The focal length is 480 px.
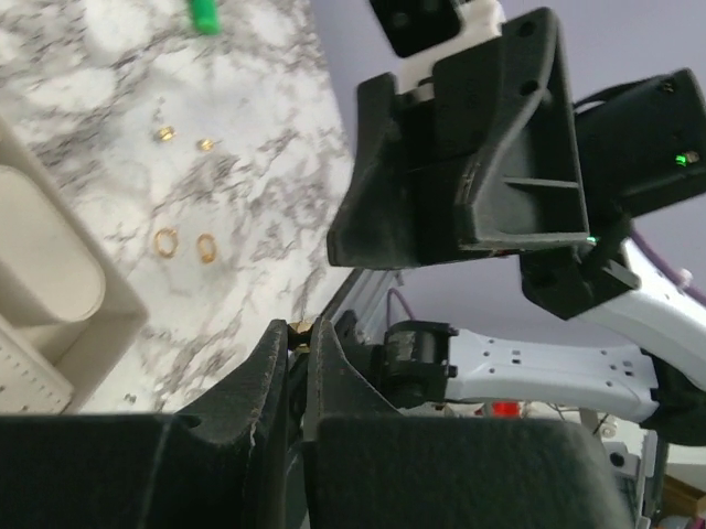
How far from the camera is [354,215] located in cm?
19.1

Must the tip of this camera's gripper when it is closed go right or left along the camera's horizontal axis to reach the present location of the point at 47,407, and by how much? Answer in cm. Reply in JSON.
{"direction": "left", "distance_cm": 10.7}

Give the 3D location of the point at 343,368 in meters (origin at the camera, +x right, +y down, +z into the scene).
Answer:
(-0.002, 0.022, 0.102)

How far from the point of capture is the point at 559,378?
1.553ft

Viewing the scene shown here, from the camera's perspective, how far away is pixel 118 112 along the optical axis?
1.092 ft

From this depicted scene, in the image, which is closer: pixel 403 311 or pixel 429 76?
pixel 429 76

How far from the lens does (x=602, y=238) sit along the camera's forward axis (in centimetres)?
31.2

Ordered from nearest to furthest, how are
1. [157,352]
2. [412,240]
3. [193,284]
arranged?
[412,240] < [157,352] < [193,284]

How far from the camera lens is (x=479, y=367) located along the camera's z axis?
0.485 m

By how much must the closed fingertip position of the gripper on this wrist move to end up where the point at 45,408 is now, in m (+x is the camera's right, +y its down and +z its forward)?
(-0.108, 0.037, 0.035)

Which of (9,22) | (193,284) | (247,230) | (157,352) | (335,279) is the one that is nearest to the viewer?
(9,22)

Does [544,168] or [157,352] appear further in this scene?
[157,352]

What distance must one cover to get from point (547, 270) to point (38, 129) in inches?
13.11

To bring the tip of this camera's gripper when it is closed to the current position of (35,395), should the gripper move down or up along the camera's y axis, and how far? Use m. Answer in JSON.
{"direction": "down", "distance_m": 0.031}

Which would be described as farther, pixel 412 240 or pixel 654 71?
pixel 654 71

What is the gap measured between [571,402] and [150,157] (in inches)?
17.56

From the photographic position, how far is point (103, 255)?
0.209 m

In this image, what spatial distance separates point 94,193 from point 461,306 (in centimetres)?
65.4

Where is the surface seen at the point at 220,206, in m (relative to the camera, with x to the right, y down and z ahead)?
(-0.121, -0.052, 0.427)

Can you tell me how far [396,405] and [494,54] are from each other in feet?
1.227

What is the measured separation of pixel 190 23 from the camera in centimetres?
41.9

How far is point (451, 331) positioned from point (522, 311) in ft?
1.113

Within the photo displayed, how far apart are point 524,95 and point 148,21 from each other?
1.045ft

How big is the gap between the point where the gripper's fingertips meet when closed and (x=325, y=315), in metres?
0.437

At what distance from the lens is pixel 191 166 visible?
0.397 meters

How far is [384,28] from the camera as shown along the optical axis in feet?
0.844

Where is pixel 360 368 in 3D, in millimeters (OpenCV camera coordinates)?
(7, 116, 533)
